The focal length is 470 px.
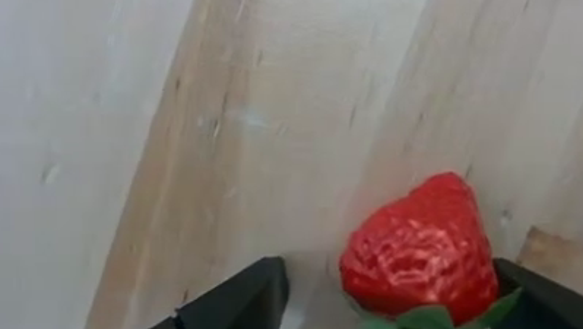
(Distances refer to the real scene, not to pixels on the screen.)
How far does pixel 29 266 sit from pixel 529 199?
0.390 ft

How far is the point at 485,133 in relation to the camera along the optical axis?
0.112 m

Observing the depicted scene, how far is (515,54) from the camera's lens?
0.111 metres

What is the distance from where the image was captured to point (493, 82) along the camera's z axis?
11.1 centimetres

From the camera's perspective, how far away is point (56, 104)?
0.107 meters

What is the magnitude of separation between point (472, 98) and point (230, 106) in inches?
2.25

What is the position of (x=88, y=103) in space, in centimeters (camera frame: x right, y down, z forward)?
(-4.3, -1.3, 10.8)

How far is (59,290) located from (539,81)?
123 millimetres

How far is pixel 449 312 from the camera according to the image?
0.085 m

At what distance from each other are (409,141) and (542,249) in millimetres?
46

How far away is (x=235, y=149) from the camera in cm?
11.0

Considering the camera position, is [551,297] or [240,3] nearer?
[551,297]

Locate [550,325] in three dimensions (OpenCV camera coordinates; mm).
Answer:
(43, 26, 72)

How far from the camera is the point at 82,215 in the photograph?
0.359 ft

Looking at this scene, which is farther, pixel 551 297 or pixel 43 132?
pixel 43 132

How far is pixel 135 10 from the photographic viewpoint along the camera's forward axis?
0.350 ft

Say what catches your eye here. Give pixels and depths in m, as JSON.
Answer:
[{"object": "red strawberry", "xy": [423, 252], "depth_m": 0.088}, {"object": "green leaf", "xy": [488, 319], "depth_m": 0.087}]
